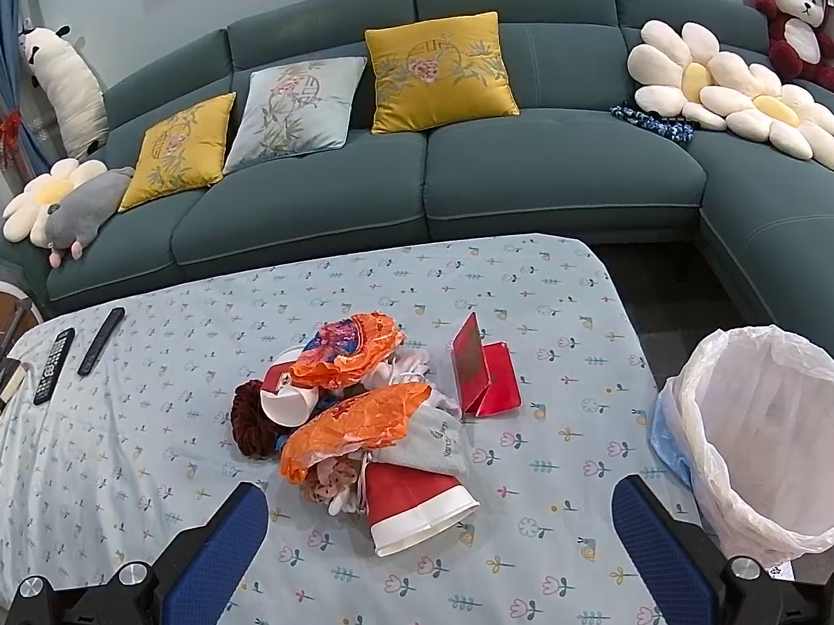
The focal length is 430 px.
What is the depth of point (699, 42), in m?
0.951
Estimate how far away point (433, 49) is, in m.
1.019
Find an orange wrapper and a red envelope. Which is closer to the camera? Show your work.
Orange wrapper: at (375, 418), depth ≈ 31.1 cm
Red envelope: at (475, 365), depth ≈ 38.7 cm
Depths: 31.1 < 38.7
Closer: orange wrapper
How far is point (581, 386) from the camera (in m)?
0.399
